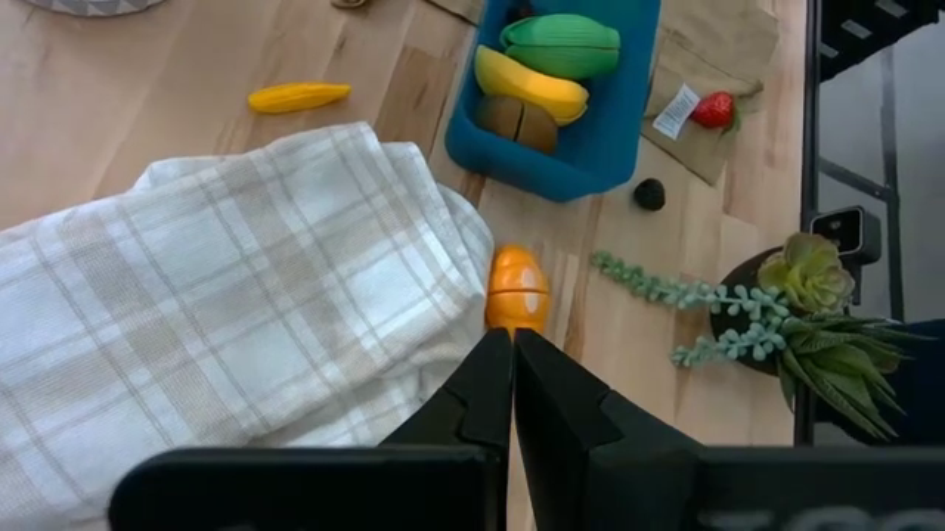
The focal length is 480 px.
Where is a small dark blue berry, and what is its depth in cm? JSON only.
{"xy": [651, 192], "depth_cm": 38.6}
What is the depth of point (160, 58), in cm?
29.6
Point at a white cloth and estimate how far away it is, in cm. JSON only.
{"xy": [244, 303], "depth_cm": 26.3}
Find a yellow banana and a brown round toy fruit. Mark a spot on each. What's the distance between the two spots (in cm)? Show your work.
Yellow banana: pixel (293, 96), depth ≈ 30.8 cm
Brown round toy fruit: pixel (513, 118), depth ≈ 31.9 cm
Difference across the image ≈ 14.3 cm
Depth difference = 31.9 − 30.8 = 1.1 cm
Total distance = √(difference across the image² + depth difference²) = √(14.3² + 1.1²) = 14.3 cm
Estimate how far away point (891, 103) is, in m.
2.040
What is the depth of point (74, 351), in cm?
22.5
